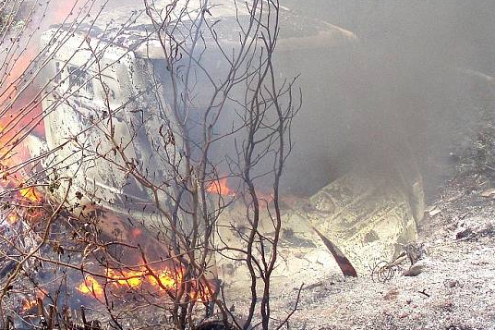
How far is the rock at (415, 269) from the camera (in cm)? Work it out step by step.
Edges: (402, 275), (425, 265)
True size ≈ 16.8 cm
Size in the image = √((425 − 402)² + (275 − 265)²) = 25 px
Focal length ≈ 590 px
Distance from the camera = focal length × true size ÷ size in the image = 590 × 16.8 ÷ 25 = 396.5 cm
